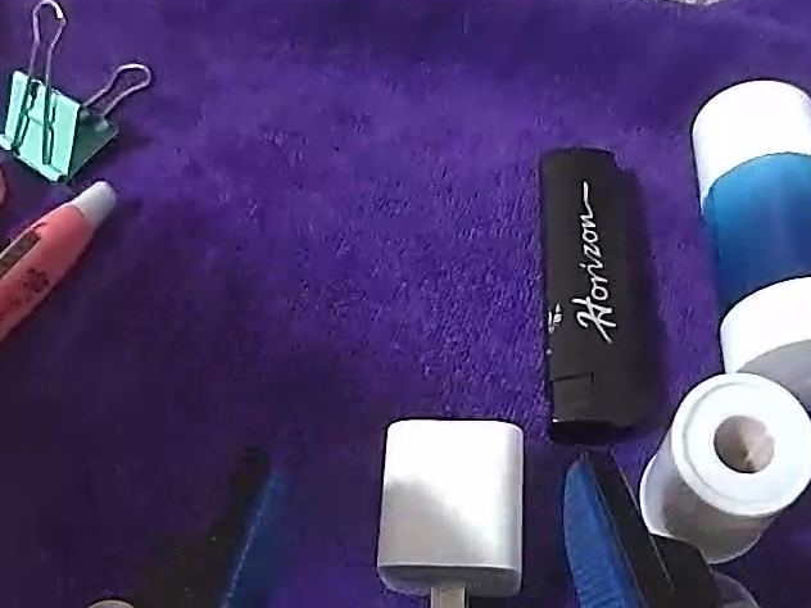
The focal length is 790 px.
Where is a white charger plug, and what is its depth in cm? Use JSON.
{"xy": [449, 540], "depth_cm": 13.2}
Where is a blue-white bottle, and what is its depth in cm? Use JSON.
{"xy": [784, 245], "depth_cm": 15.3}
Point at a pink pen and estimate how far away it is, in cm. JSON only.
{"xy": [50, 245], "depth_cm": 19.8}
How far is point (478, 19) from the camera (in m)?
0.221
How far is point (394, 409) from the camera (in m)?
0.176
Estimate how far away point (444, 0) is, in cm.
22.2
